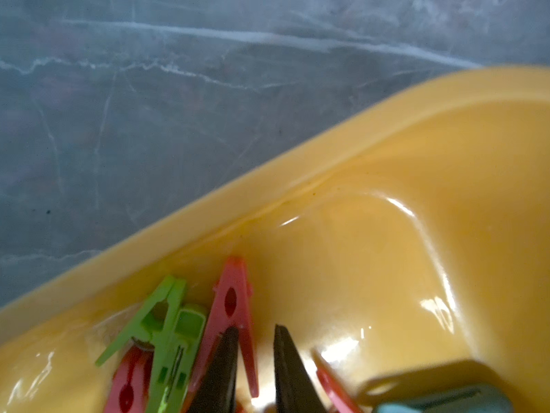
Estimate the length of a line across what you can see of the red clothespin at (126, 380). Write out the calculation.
True size: about 1.6 cm
Edge pixels: (113, 377), (148, 387)
Size in the image = sqrt((148 - 113)^2 + (387 - 377)^2) = 36 px
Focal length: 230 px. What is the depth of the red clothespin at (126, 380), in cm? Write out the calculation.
Distance from the camera = focal length * true size / size in the image = 230 * 1.6 / 36 = 10.2 cm
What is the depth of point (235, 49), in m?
0.11
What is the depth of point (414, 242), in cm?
10.2
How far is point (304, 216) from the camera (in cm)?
10.2
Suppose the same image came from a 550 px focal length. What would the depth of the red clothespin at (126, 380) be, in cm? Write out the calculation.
Distance from the camera = focal length * true size / size in the image = 550 * 1.6 / 36 = 24.4 cm
